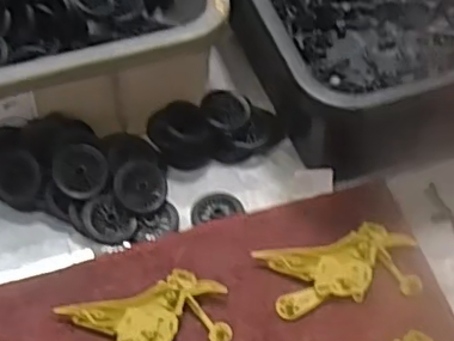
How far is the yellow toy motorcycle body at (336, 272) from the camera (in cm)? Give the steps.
Edge pixels: (272, 271), (413, 239)
True size ≈ 9.7 cm
Size in the image = √((413 - 272)² + (271 - 239)²) = 145 px
Focal length ≈ 680 px
Depth = focal length · true size / size in the image = 680 · 9.7 / 145 = 45.5 cm
